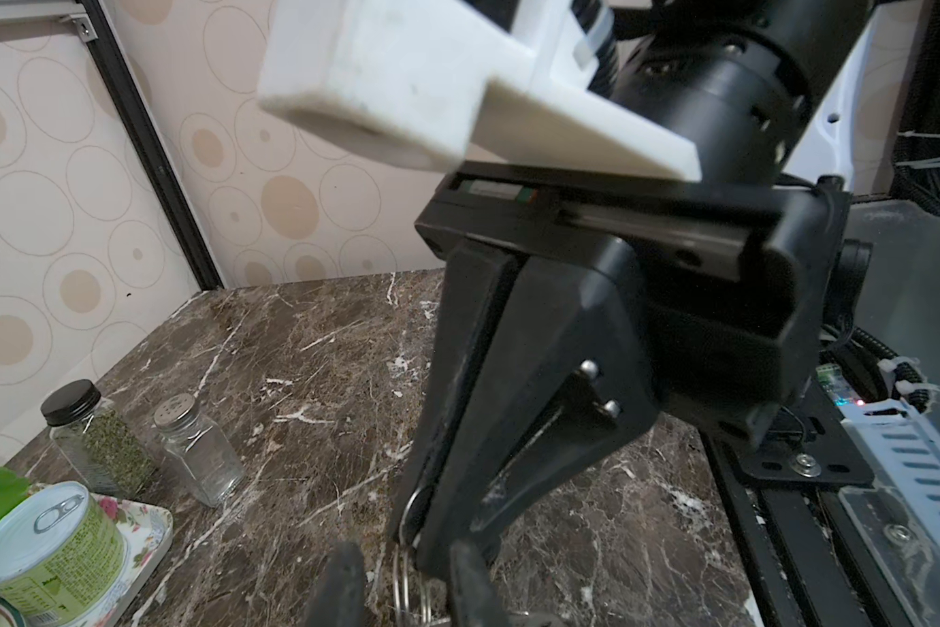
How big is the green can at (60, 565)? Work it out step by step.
True size: about 9.2 cm
Edges: (12, 509), (94, 605)
Apparent size = sqrt((94 - 12)^2 + (605 - 509)^2) = 126 px
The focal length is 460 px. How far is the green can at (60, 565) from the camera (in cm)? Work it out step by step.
Distance = focal length * true size / apparent size = 460 * 9.2 / 126 = 33.6 cm
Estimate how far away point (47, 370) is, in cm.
61.3
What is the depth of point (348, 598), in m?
0.076
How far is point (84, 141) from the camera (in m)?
0.675
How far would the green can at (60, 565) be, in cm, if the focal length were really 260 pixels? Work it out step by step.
Distance = focal length * true size / apparent size = 260 * 9.2 / 126 = 19.0 cm
